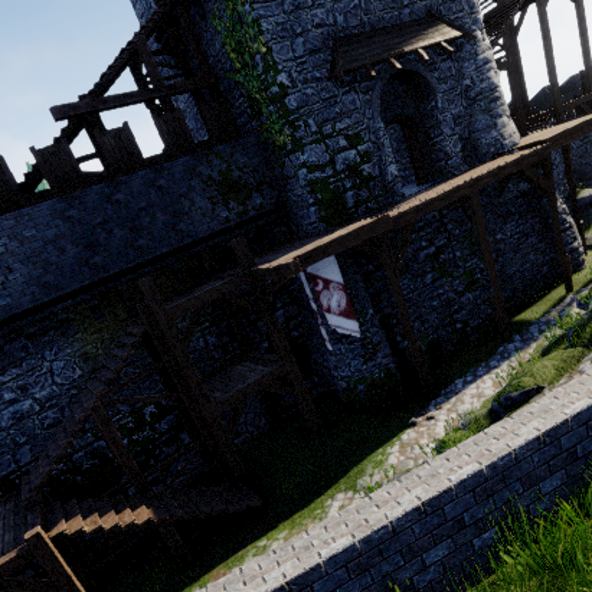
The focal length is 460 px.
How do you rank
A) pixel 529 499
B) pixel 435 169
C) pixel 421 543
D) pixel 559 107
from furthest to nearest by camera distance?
pixel 559 107 > pixel 435 169 > pixel 529 499 > pixel 421 543

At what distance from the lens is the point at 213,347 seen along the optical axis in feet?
56.0

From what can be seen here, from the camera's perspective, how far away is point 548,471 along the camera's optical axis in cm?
472

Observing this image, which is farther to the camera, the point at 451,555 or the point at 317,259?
the point at 317,259

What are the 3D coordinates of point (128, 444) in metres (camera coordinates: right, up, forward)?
(-5.76, -5.16, 15.30)

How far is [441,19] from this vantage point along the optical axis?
18.5 meters

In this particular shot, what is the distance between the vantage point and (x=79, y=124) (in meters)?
17.4

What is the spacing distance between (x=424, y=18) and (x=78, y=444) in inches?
760

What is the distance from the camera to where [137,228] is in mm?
15389

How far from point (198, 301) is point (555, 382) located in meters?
9.24

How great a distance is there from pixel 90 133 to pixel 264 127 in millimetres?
6332

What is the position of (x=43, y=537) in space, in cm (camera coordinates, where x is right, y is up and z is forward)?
(-536, -515, 914)

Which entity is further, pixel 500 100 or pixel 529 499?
pixel 500 100

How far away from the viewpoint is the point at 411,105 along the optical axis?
19.4 metres

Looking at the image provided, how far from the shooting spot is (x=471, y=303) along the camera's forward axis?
18351mm

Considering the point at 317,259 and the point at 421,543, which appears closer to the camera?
the point at 421,543

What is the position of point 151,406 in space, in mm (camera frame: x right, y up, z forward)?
(-5050, -3956, 15772)

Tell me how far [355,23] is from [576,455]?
16.4 meters

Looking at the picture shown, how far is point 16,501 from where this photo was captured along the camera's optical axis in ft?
38.2

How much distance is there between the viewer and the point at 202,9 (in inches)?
696

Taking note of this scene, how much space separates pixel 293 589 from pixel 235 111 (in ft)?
58.6

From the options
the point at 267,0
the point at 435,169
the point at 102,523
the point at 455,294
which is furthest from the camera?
the point at 435,169

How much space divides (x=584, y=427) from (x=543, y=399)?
50cm
